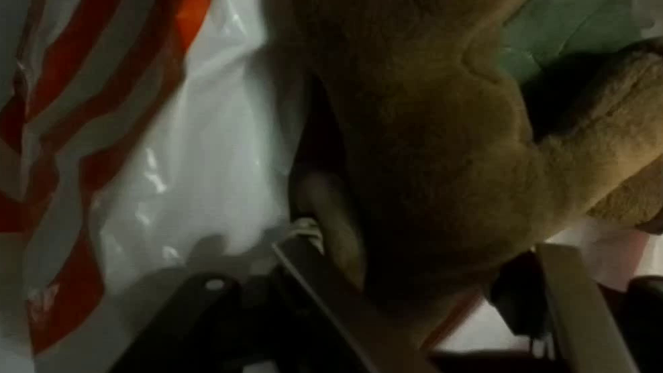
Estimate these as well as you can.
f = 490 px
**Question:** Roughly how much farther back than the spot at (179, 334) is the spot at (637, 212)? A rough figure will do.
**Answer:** 0.07 m

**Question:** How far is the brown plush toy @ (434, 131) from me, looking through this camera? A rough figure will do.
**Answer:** 0.13 m

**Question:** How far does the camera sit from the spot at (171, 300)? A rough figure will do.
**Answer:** 0.11 m

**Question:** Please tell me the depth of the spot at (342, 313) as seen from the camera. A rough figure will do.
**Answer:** 0.10 m

